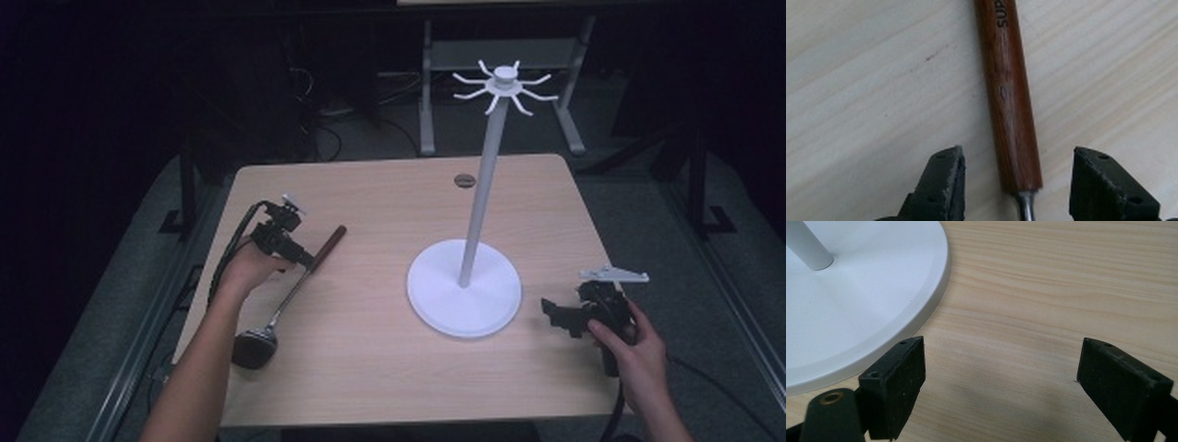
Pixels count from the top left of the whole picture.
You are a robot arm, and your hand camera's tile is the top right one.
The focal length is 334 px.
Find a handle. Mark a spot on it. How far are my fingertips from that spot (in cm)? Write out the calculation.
Where the fingertips would meet: pixel (1018, 175), depth ≈ 11.4 cm
Handle: pixel (1007, 85), depth ≈ 13.9 cm
Forward = object depth - fingertip depth = 13.9 - 11.4 = 2.5 cm
Right of the fingertips ≈ -0.2 cm
Down from the fingertips ≈ -3.6 cm
Total distance = √(forward² + right² + down²) = √(2.5² + (-0.2)² + (-3.6)²) = 4.4 cm
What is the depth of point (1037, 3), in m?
0.154
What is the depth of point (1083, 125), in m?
0.152
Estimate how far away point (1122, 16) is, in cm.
15.6
